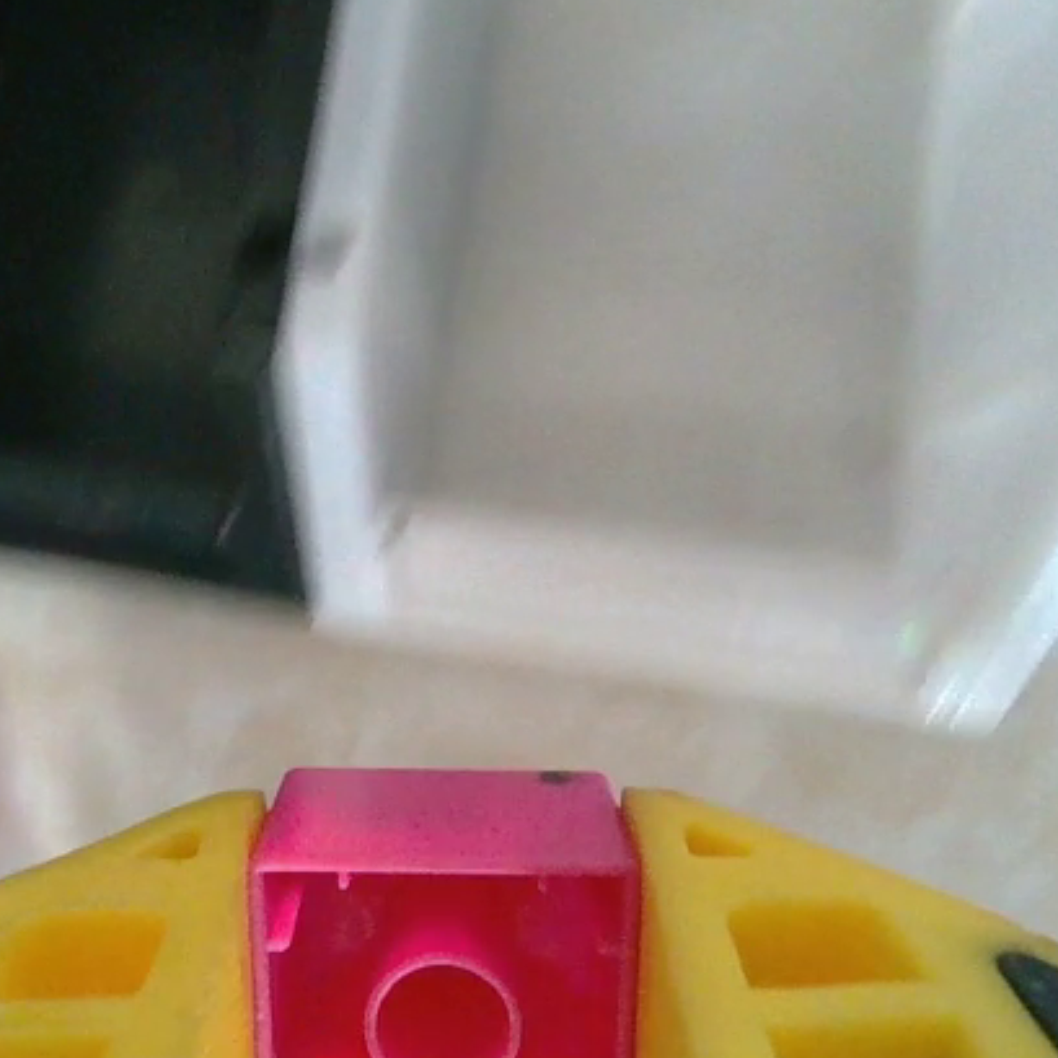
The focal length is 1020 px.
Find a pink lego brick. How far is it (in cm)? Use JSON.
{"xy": [446, 914], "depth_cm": 7.9}
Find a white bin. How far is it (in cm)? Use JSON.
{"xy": [738, 332], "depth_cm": 21.6}
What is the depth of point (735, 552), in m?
0.210
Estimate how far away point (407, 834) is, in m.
0.082
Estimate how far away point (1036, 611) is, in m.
0.200
